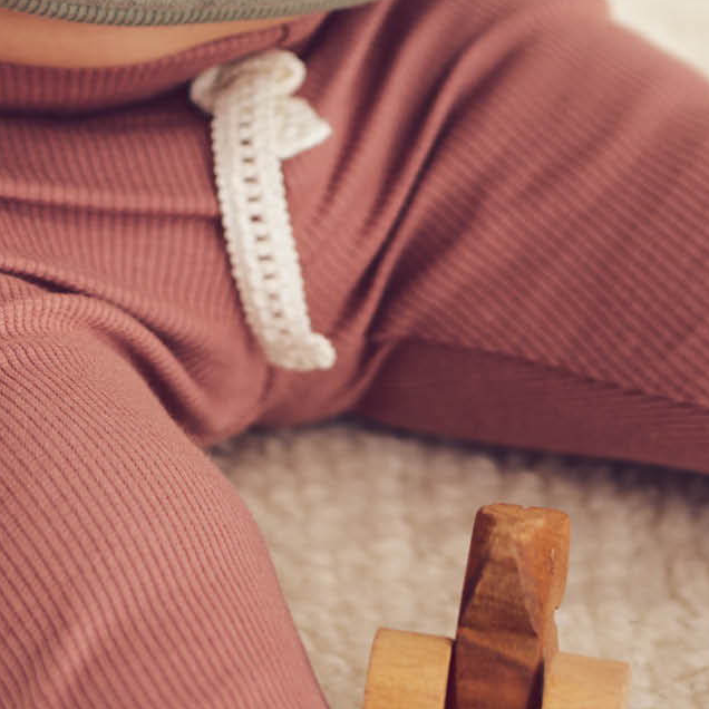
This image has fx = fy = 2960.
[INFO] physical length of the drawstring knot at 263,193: 6.5 cm
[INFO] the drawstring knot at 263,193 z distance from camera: 61.8 cm
